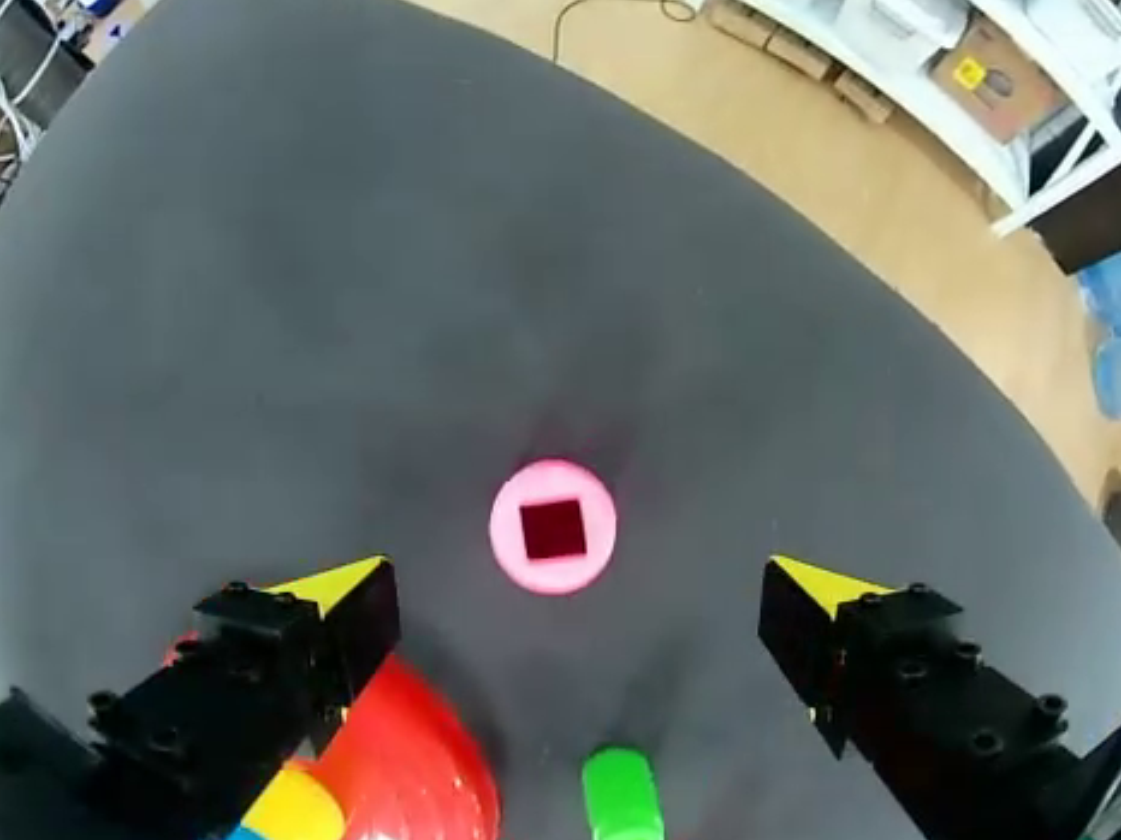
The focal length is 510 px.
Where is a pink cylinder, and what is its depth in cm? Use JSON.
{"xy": [554, 511], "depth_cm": 13.3}
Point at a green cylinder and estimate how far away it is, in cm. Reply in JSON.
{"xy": [617, 776], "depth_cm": 15.6}
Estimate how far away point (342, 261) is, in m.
0.191
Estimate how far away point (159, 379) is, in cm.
17.6
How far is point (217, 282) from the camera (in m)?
0.185
